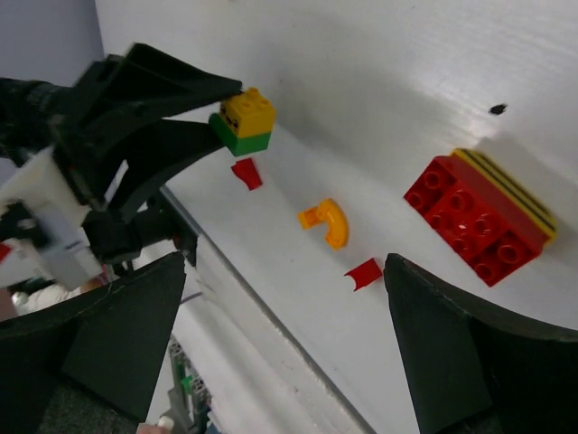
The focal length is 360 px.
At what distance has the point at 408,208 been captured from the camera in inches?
9.53

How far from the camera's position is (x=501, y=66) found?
172mm

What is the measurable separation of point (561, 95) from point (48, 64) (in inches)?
30.48

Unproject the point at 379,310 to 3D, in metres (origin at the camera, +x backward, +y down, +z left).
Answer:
(-0.298, 0.080, -0.070)

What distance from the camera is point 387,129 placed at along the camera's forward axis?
0.770 feet

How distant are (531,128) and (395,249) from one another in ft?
0.398

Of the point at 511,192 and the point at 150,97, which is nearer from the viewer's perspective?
the point at 511,192

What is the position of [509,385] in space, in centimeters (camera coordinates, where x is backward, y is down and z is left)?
(-6.1, 2.9, -3.7)

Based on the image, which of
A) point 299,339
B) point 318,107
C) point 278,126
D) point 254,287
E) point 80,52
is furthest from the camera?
point 80,52

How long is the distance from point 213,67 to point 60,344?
0.354 metres

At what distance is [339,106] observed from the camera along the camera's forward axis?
260 millimetres

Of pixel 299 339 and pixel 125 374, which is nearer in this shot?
pixel 125 374

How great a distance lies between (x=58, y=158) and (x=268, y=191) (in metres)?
0.196

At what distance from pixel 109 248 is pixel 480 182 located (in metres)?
0.527

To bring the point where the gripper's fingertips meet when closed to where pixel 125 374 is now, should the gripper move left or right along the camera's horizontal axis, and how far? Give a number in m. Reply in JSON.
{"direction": "left", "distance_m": 0.043}

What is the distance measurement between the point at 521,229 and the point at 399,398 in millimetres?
224

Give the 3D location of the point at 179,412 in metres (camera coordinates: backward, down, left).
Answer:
(-1.047, 0.588, 0.349)

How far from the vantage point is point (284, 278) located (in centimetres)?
40.3

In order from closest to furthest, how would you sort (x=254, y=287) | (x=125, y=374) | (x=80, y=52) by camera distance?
(x=125, y=374)
(x=254, y=287)
(x=80, y=52)

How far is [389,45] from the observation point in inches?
8.42

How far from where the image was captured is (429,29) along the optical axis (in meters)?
0.193

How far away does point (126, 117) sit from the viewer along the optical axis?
0.218 meters

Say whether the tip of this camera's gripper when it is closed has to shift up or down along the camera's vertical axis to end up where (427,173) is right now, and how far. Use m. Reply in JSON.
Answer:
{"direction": "up", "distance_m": 0.040}

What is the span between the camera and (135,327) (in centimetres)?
10.3

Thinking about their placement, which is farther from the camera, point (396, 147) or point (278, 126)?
point (278, 126)

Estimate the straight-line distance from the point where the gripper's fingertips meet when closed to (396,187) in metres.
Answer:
0.126

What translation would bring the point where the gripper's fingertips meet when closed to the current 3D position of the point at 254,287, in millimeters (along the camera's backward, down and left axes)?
(-325, 78, 51)
